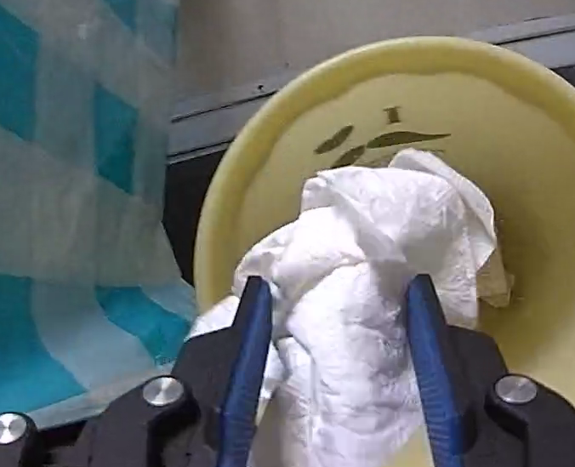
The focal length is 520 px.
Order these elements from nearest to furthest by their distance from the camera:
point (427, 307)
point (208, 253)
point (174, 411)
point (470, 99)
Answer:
1. point (174, 411)
2. point (427, 307)
3. point (208, 253)
4. point (470, 99)

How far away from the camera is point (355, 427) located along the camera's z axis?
103 millimetres

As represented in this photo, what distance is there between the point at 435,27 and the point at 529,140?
0.26 meters

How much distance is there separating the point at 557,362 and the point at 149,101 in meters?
0.31

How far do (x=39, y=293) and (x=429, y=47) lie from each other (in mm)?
202

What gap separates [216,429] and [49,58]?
207 millimetres

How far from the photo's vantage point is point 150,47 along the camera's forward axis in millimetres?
347

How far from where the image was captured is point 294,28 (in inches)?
20.14

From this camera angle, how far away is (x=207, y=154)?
1.711 ft

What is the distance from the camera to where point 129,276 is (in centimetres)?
28.9

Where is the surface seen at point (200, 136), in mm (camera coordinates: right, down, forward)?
(-90, -98, 525)

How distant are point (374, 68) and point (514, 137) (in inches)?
3.91

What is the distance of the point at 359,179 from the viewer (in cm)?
11.7

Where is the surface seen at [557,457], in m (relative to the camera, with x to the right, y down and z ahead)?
(0.037, 0.033, 0.062)

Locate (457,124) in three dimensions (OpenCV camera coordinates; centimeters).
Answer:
(10.4, -6.6, 30.5)

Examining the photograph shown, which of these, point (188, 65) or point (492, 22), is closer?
point (492, 22)

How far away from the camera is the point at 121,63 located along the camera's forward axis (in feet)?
0.98

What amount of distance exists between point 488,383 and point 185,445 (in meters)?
0.05

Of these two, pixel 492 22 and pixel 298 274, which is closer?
pixel 298 274

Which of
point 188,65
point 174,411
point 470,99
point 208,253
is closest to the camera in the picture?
point 174,411

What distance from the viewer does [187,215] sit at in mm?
517

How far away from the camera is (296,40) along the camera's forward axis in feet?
1.67

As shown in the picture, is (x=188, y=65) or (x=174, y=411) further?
(x=188, y=65)
